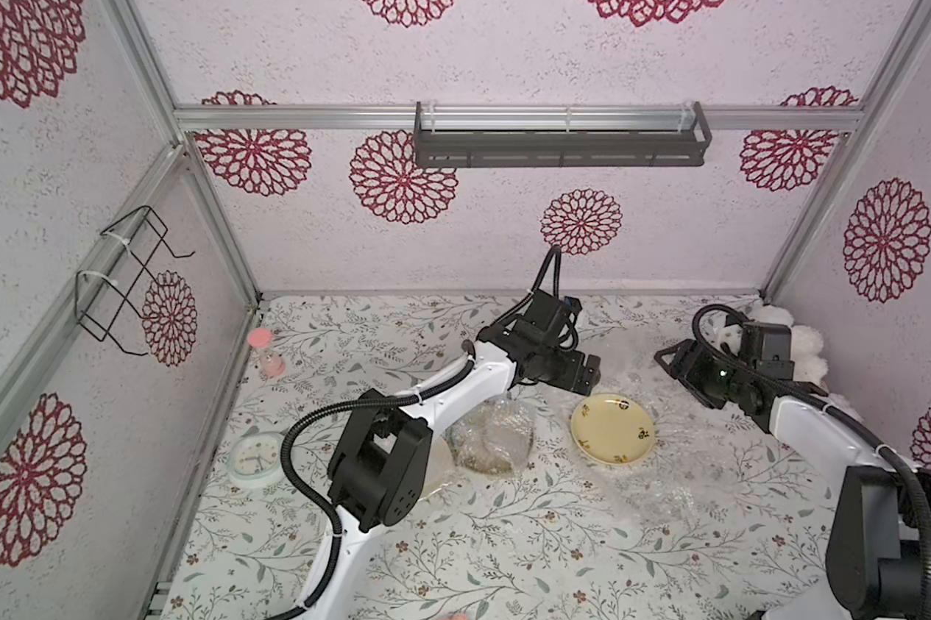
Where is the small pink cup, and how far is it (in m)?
(273, 367), 1.089 m
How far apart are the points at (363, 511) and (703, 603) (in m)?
0.557
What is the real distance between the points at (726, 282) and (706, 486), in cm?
54.3
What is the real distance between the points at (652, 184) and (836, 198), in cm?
35.0
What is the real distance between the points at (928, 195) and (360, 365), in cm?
101.5
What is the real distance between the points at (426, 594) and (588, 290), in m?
0.722
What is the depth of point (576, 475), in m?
0.960
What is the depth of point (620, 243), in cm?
118.7
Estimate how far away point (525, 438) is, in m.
0.977
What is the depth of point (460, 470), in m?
0.950
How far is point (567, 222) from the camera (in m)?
1.151
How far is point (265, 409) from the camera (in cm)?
104.9
